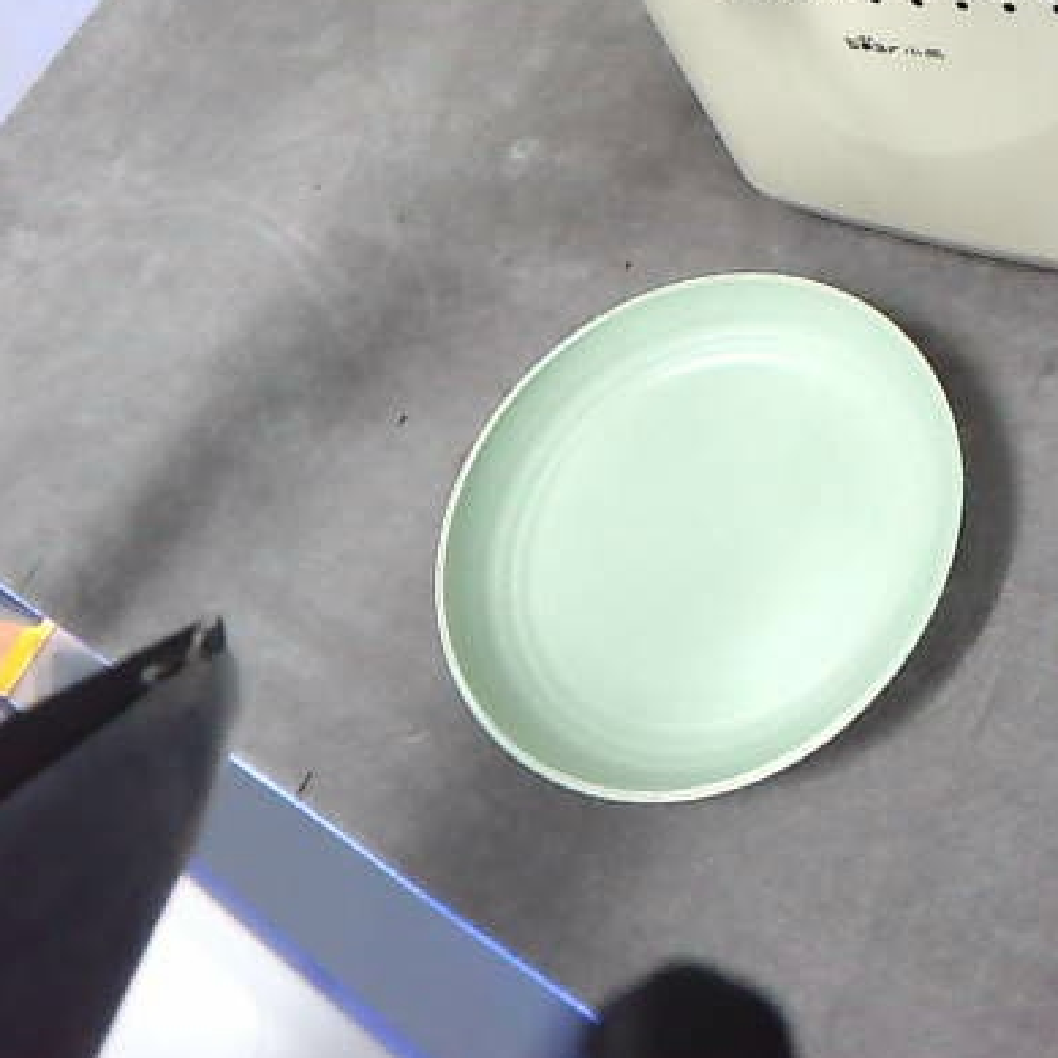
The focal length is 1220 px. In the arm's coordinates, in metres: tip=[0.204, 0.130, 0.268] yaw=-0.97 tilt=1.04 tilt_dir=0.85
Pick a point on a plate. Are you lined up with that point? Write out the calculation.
Plate: pixel (703, 531)
Where the gripper would land if it went straight down: (1020, 1037)
Gap right in the picture ≈ -0.085 m
Gap up in the picture ≈ 0.165 m
Picture right, in the arm's axes = (cos(yaw), sin(yaw)) = (cos(-0.97), sin(-0.97)) = (0.565, -0.825)
Picture up, in the arm's axes = (-sin(yaw), cos(yaw)) = (0.825, 0.565)
Move = gap right * picture right + gap up * picture up = -0.085 * (0.565, -0.825) + 0.165 * (0.825, 0.565) = (0.088, 0.163) m
Goal = tip + move = (0.204, 0.130) + (0.088, 0.163) = (0.292, 0.293) m
Length of the move = sqrt(0.088^2 + 0.163^2) = 0.185 m
Lined up (within 0.02 m)? 0.185 >= 0.02, so no
